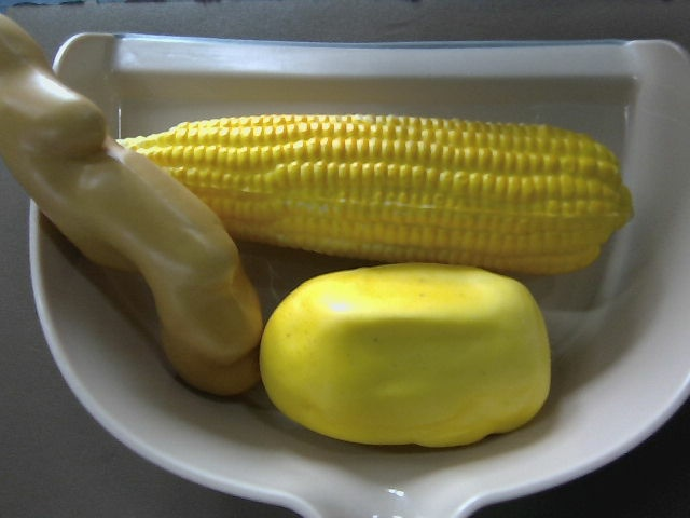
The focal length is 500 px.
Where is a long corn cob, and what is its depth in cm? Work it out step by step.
Position in the image: (386, 188)
Edge pixels: (370, 258), (380, 116)
Span in the image = √((380 - 370)² + (258 - 116)²) = 142 px
Physical span ≈ 4.6 cm
Distance from the camera = focal length × physical span / span in the image = 500 × 4.6 / 142 = 16.2 cm
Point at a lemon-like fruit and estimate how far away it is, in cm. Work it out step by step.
Position in the image: (427, 355)
Edge pixels: (261, 355), (549, 355)
Span in the image = 549 - 261 = 288 px
Physical span ≈ 8.7 cm
Distance from the camera = focal length × physical span / span in the image = 500 × 8.7 / 288 = 15.1 cm
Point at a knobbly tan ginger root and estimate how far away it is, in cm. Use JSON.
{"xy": [115, 205], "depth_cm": 13.7}
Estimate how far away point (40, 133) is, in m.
0.13
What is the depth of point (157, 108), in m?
0.21
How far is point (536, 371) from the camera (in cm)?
14.6
